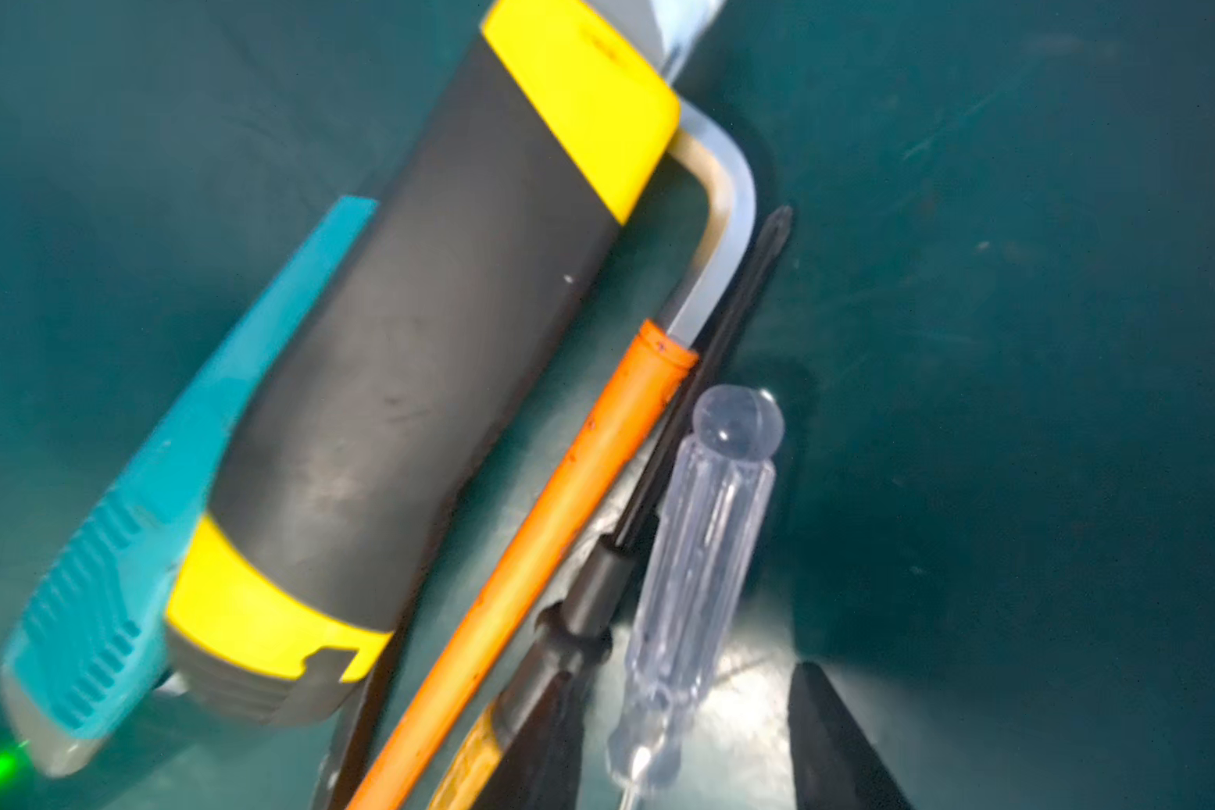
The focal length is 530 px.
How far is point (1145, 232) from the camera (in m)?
0.078
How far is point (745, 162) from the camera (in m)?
0.089
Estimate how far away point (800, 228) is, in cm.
9.0
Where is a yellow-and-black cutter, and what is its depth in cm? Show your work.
Pixel: (413, 361)
Edges: (211, 707), (606, 21)
Apparent size = √((606 − 211)² + (707 − 21)²) = 792 px
True size ≈ 13.3 cm
Depth = focal length × true size / apparent size = 530 × 13.3 / 792 = 8.9 cm
